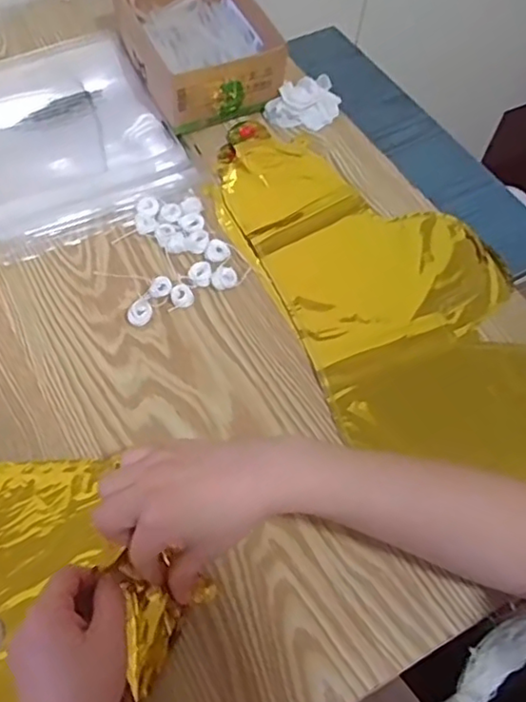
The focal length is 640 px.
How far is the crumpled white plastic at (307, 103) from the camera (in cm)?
64.4
